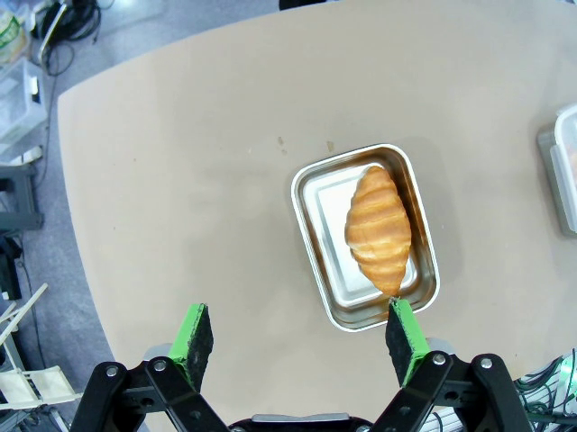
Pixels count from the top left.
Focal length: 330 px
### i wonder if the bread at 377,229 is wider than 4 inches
No.

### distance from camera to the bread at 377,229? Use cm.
About 33.1 centimeters.

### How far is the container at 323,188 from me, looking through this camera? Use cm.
About 36.9 centimeters.

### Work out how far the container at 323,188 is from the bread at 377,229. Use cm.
About 8.0 centimeters.

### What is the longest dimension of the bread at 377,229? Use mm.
About 136 millimeters.

